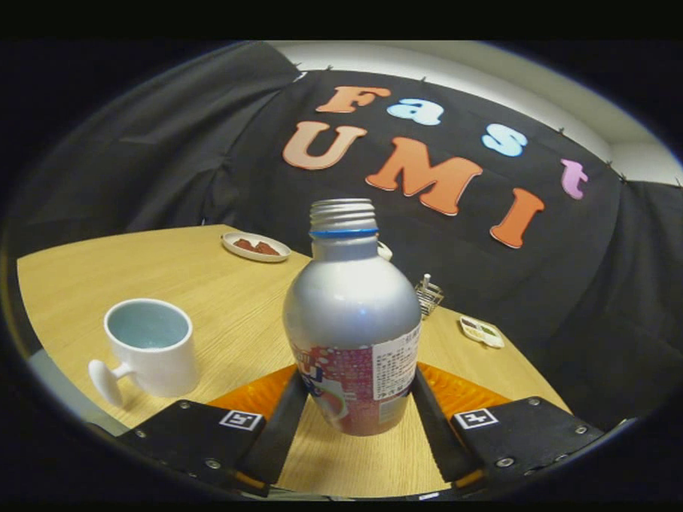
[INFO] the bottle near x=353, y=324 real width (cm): 6.4
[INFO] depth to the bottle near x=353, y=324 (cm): 9.5
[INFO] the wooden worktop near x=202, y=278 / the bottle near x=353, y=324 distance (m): 0.445
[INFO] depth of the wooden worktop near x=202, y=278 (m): 0.422
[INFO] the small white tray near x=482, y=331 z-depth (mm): 711
